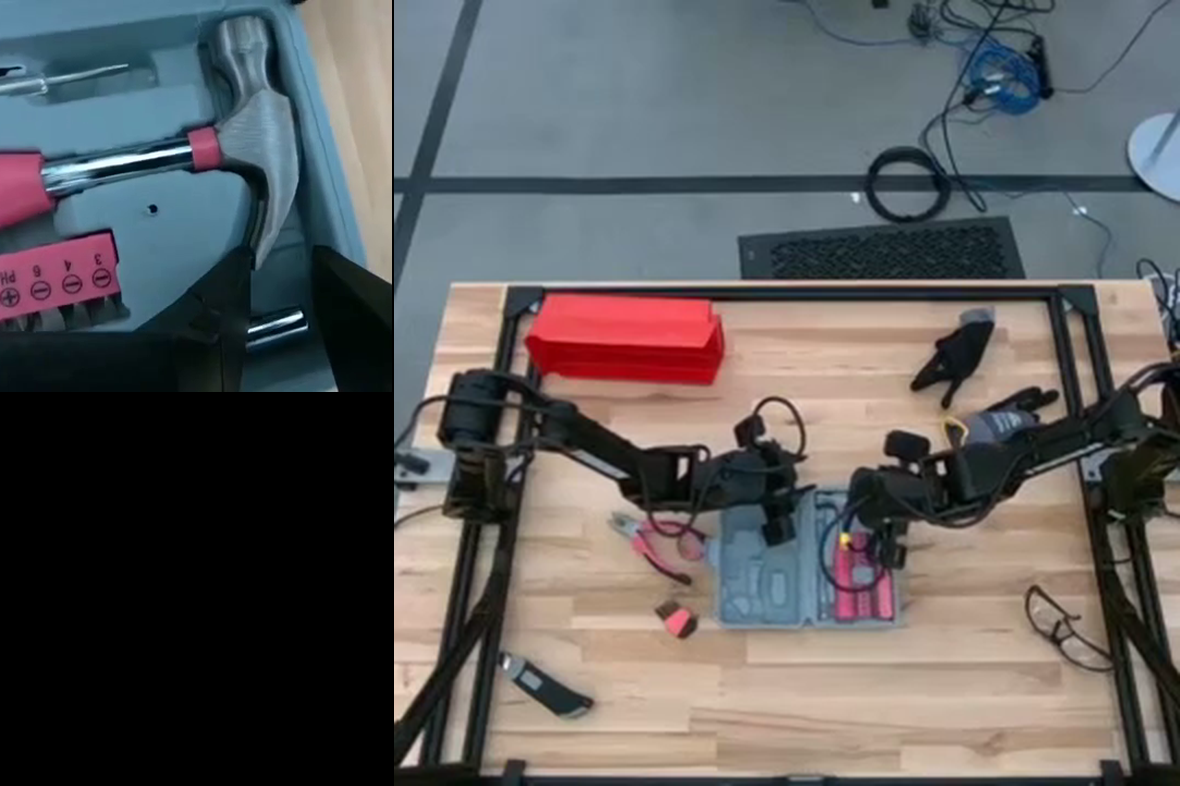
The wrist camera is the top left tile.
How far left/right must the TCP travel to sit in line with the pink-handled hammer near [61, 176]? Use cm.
Looks like 6.3 cm to the left.
